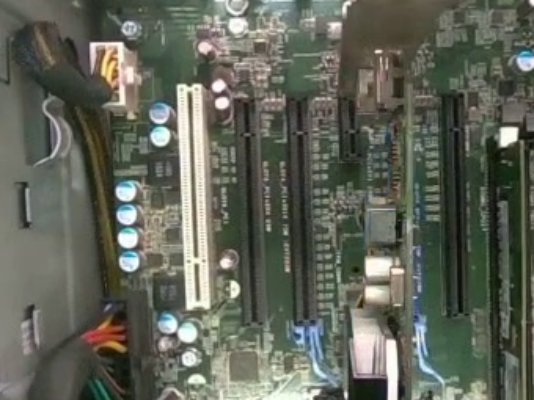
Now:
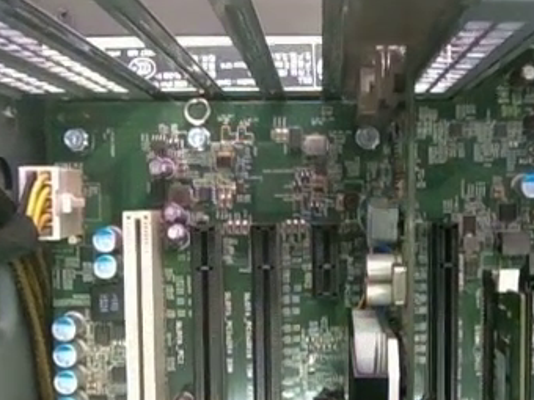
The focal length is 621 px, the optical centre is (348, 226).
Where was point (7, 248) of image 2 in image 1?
[94, 94]
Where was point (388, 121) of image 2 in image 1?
[401, 10]
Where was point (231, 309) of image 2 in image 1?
[269, 176]
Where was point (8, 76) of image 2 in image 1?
out of view
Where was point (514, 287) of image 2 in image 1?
[513, 141]
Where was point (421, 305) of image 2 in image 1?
[433, 169]
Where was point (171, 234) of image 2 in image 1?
[219, 105]
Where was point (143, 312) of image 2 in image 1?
[195, 174]
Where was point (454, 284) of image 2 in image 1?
[462, 148]
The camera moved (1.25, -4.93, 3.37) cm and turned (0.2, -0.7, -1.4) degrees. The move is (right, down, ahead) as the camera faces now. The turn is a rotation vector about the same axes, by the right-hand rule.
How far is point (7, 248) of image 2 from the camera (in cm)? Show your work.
Same point in image 1: (94, 94)
Lens distortion: small
Corrected for the turn = (94, 94) rotated by (-0.2, 0.7, 1.4) degrees = (106, 91)
Parallax in y = 91 − 248 = -157 px
Pixels from centre = 91 − 226 = -135 px
Depth = (focal length × move down − pixels from centre × move ahead) / parallax = (621 × (-4.93) − (-135) × 3.37) / (-157) = (-3061.53 − (-454.95)) / (-157) = -2606.58 / (-157) = 16.6 cm
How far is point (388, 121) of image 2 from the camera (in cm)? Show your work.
Same point in image 1: (401, 10)
Lens distortion: small
Corrected for the turn = (401, 10) rotated by (-0.2, 0.7, 1.4) degrees = (414, 14)
Parallax in y = 14 − 121 = -107 px
Pixels from centre = 14 − 226 = -212 px
Depth = (focal length × move down − pixels from centre × move ahead) / parallax = (621 × (-4.93) − (-212) × 3.37) / (-107) = (-3061.53 − (-714.44)) / (-107) = -2347.09 / (-107) = 21.9 cm
